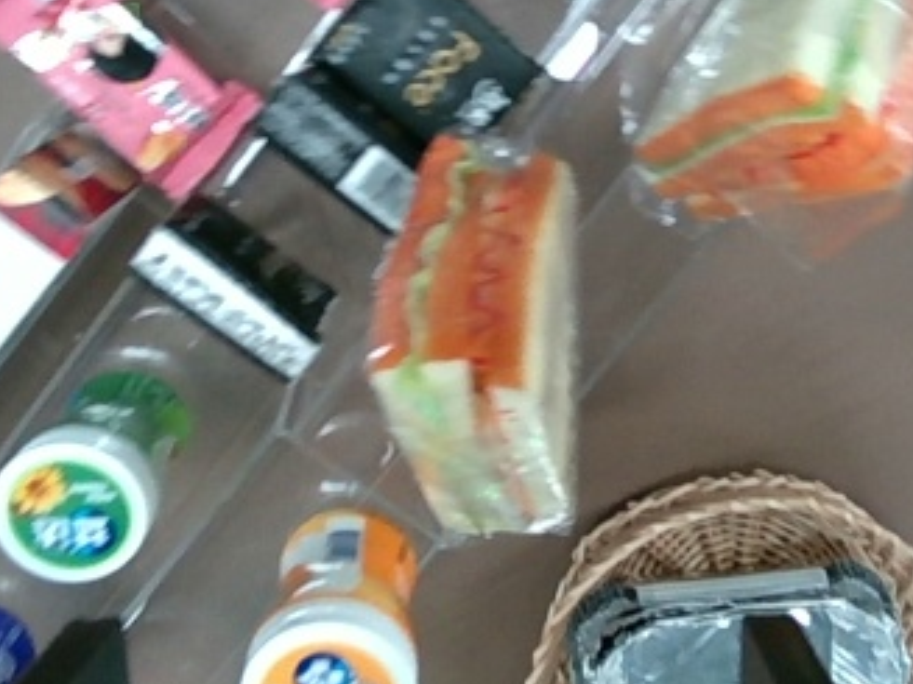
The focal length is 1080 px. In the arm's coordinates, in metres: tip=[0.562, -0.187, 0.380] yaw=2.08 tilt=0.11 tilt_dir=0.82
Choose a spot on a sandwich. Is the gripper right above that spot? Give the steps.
Sandwich: at (484, 339)
Where the gripper would land: (460, 337)
Offset right in the picture ≈ 0.006 m
Offset up in the picture ≈ -0.001 m
Picture right, in the arm's axes = (cos(yaw), sin(yaw)) = (cos(2.08), sin(2.08)) = (-0.487, 0.873)
Picture up, in the arm's axes = (-sin(yaw), cos(yaw)) = (-0.873, -0.487)
Move = offset right × picture right + offset up × picture up = 0.006 × (-0.487, 0.873) + (-0.001) × (-0.873, -0.487) = (-0.002, 0.006) m
New position = tip + move = (0.562, -0.187) + (-0.002, 0.006) = (0.560, -0.181) m
Distance to move = √((-0.002)² + 0.006²) = 0.006 m
Lined up (within 0.02 m)? 0.006 < 0.02, so yes
